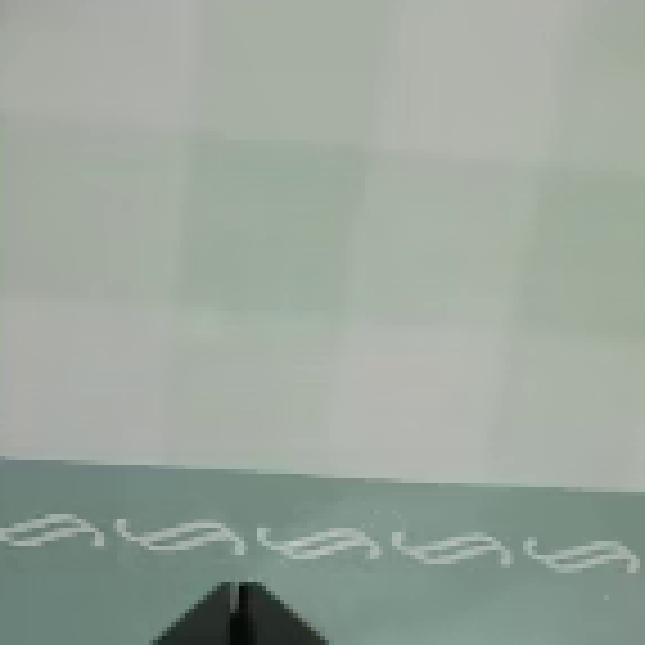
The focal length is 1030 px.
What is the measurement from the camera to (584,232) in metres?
0.26

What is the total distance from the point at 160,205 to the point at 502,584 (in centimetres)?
14.3

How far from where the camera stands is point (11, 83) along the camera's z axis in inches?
8.72

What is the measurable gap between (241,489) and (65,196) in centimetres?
8.7

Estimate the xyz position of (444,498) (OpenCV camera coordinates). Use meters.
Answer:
(0.033, 0.047, 0.277)

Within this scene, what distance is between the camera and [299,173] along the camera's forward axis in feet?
0.79

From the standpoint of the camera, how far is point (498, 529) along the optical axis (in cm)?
28.4

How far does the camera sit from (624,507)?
28.9 cm

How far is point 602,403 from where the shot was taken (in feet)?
0.91

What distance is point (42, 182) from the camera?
23.0 centimetres

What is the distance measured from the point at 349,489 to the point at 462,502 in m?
0.03

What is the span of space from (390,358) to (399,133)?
0.181ft

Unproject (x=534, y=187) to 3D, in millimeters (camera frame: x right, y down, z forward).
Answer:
(50, -32, 253)

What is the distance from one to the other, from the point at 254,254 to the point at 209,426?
45 mm

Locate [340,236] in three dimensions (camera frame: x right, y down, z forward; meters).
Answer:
(0.004, -0.020, 0.248)

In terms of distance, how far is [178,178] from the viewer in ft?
0.77

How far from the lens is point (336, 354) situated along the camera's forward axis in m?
0.26

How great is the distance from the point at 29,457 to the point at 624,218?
0.514 ft
